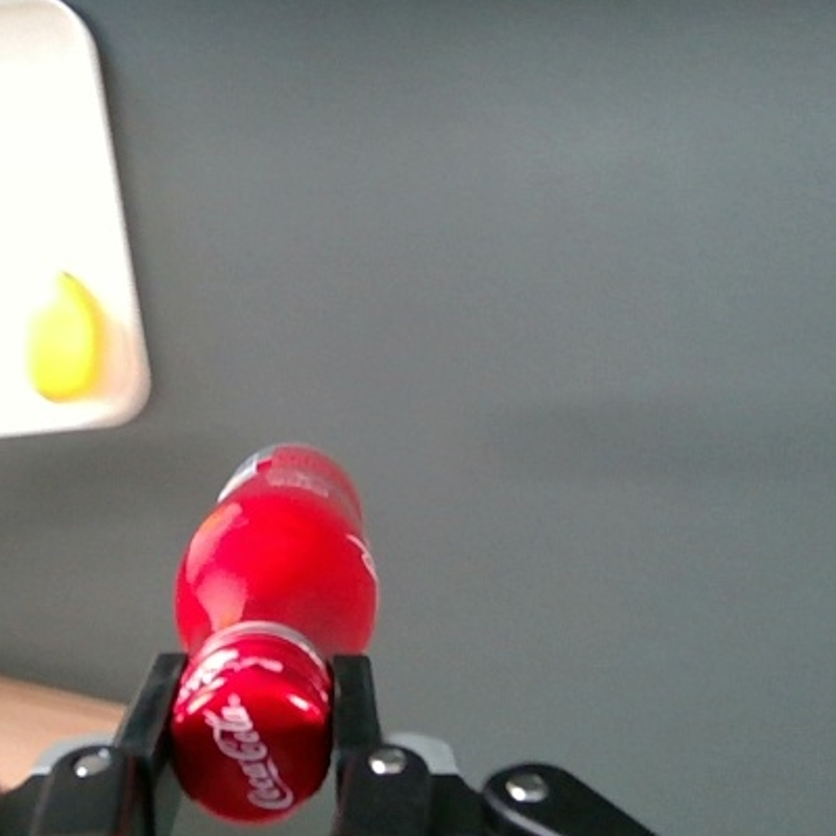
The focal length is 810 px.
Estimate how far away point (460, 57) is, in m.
0.49
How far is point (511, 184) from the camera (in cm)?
51.2
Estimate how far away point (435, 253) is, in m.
0.52
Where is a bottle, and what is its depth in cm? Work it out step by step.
Position in the image: (274, 584)
Opposite edges: (179, 630), (369, 636)
Apparent span = √((369 - 179)² + (636 - 630)²) = 190 px
Real span ≈ 4.2 cm
Depth = focal length × real span / apparent span = 810 × 4.2 / 190 = 17.9 cm
